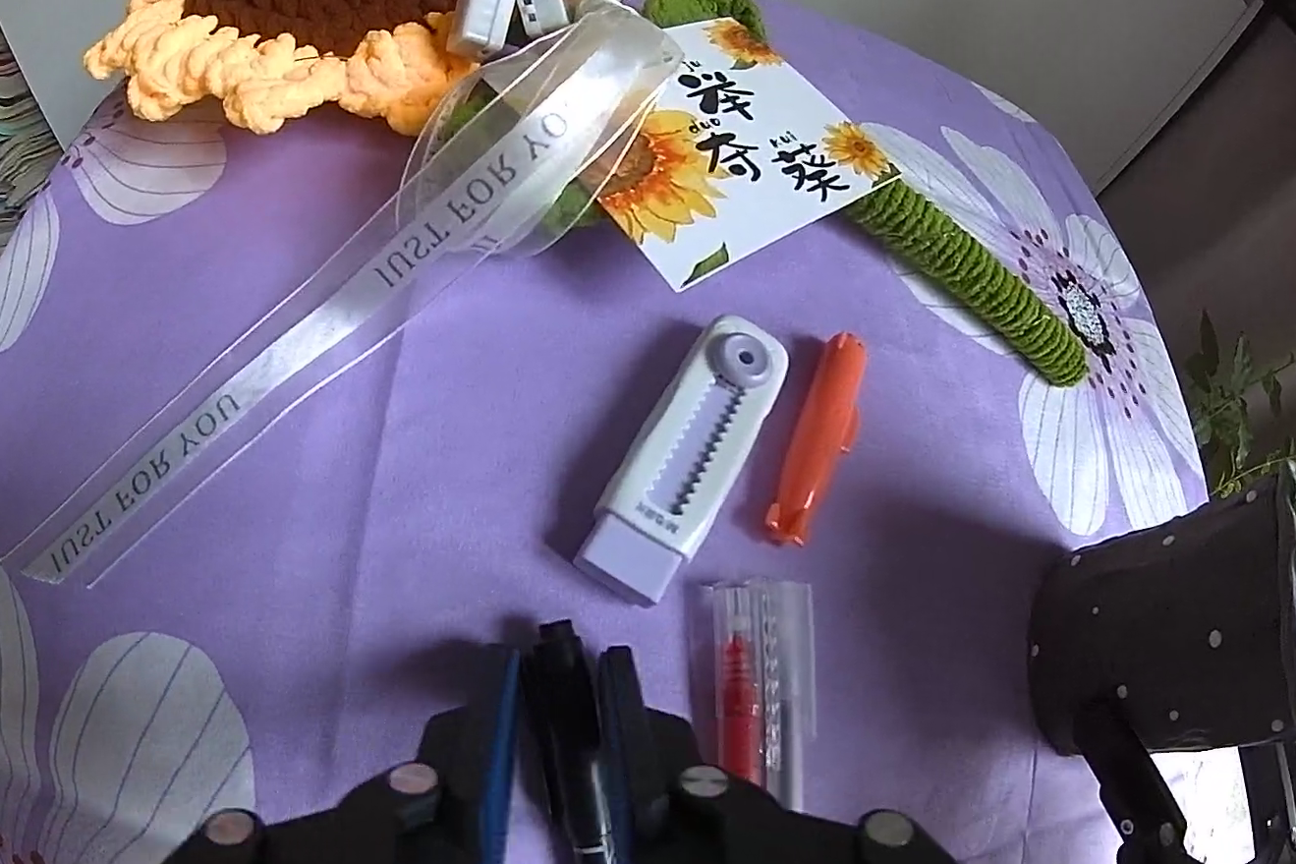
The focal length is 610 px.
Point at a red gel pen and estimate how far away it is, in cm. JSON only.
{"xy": [737, 707], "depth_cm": 12.6}
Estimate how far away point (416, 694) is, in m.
0.122
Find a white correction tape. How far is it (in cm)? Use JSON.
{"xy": [688, 461], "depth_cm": 13.2}
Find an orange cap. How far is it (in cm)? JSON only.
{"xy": [820, 436], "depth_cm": 14.3}
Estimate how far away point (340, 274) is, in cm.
14.3
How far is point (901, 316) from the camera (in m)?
0.173
